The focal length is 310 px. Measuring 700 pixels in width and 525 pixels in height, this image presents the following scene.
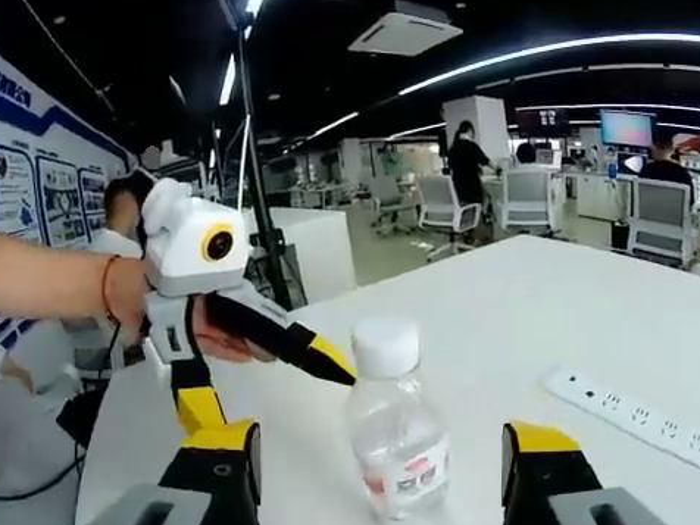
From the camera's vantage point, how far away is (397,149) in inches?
200.47

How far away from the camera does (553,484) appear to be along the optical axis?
0.170ft

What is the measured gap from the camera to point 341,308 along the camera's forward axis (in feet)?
1.96

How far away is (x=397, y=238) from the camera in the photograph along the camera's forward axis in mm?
4308

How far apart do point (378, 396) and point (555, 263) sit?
68.8 centimetres

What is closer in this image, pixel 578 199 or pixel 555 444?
pixel 555 444

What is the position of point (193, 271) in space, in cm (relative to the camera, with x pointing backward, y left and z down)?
(-19.2, 10.6, 0.4)

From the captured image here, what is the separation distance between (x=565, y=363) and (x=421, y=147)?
527.8 cm

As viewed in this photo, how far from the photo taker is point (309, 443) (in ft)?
0.92

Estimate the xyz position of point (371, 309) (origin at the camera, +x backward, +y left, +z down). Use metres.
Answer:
(-0.569, -0.039, 0.087)

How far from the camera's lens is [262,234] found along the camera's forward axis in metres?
0.69

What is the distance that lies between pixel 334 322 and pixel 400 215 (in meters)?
4.36

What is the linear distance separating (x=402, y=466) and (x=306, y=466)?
0.17m

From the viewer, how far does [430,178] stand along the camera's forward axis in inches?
119.56

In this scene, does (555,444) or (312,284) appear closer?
(555,444)

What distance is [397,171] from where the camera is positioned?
5.09 metres

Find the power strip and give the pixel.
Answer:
(644, 418)

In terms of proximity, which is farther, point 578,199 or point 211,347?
point 578,199
